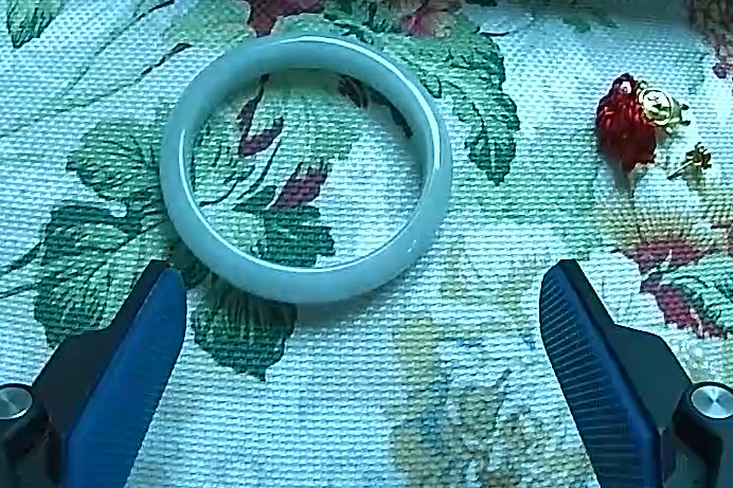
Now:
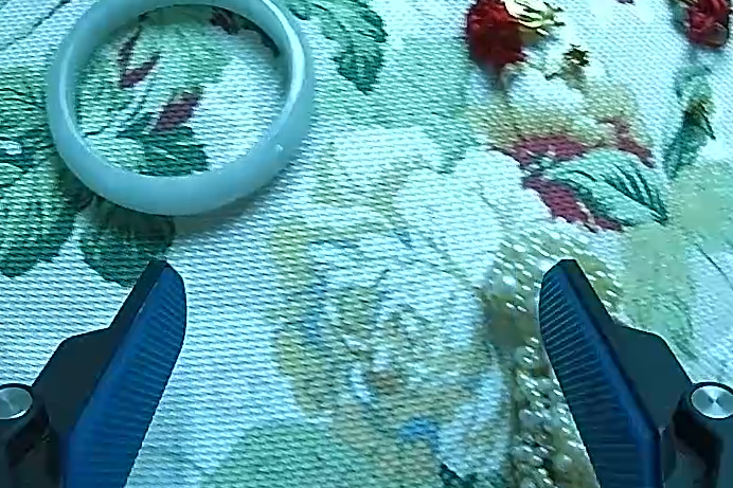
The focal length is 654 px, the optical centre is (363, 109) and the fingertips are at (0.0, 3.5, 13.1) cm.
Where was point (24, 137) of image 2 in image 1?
[131, 198]
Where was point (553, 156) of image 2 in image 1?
[671, 260]
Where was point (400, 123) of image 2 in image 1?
[531, 218]
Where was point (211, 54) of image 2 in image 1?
[339, 127]
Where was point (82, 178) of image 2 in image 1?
[195, 251]
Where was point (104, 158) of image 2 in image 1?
[220, 232]
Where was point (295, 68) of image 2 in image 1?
[428, 152]
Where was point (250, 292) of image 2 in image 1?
[372, 387]
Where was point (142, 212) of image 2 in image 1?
[261, 296]
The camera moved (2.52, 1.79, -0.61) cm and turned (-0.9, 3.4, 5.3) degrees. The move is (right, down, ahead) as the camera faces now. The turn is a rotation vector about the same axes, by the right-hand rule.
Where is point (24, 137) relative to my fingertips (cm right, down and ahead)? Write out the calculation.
In image 1: (131, 198)
Lens distortion: significant, but it mostly cancels in the depth
With the camera's turn undone = (131, 198) rotated by (0.9, -3.4, -5.3) degrees = (96, 213)
Parallax in y = 213 - 137 = 76 px
Pixels from centre = 213 - 109 = 104 px
Depth = (focal length · move down - pixels from centre · move ahead) / parallax = (654 · 1.79 - 104 · (-0.61)) / 76 = (1170.66 - (-63.44)) / 76 = 1234.1 / 76 = 16.2 cm
Right of the camera ≈ -9.3 cm
Down from the camera ≈ 0.7 cm
Offset = (right, down, depth) - fingertips = (-9.3, 0.7, 16.2) - (0.0, 3.5, 13.1) = (-9.3, -2.8, 3.1) cm
Between the fingers? no
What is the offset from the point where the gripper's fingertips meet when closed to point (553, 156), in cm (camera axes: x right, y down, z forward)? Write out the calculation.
In image 1: (671, 260)
Lens distortion: too large to triangulate
Depth by eye ≈ 16.8 cm
Right of the camera = (x - centre x) · depth / focal length = (553 - 363) · 16.8 / 654 = 4.9 cm
Down from the camera = (y - centre y) · depth / focal length = (156 - 109) · 16.8 / 654 = 1.2 cm
Offset = (right, down, depth) - fingertips = (4.9, 1.2, 16.8) - (0.0, 3.5, 13.1) = (4.9, -2.3, 3.7) cm
Between the fingers? no
